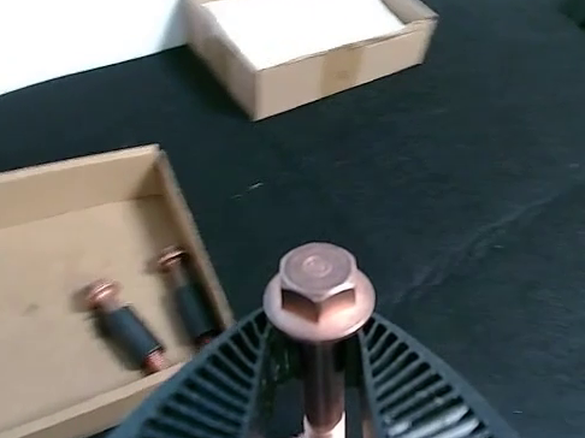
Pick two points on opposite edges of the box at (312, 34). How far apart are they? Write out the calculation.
Actual size ≈ 19.9 cm
Edges: (202, 60), (428, 8)
Size in pixels = √((428 − 202)² + (60 − 8)²) = 232 px
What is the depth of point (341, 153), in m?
0.429
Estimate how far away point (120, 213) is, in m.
0.342
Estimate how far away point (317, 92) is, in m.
0.446
